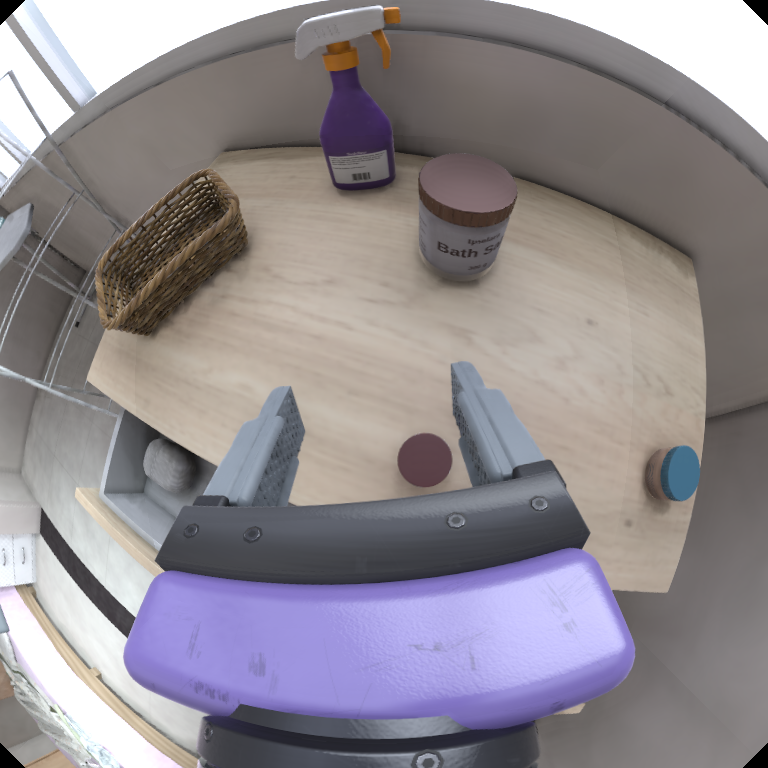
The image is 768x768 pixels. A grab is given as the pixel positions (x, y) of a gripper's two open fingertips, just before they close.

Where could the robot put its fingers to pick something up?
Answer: [[661, 510], [665, 437]]

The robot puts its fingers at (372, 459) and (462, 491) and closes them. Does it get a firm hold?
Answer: Yes

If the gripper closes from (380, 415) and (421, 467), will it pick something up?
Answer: No

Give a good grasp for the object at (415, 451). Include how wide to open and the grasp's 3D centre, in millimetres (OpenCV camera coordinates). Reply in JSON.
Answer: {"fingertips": [[413, 423], [434, 497]], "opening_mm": 58, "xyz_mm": [30, 57, 229]}

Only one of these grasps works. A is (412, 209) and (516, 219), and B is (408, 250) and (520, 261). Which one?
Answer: A

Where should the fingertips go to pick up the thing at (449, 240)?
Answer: [[413, 197], [514, 216]]

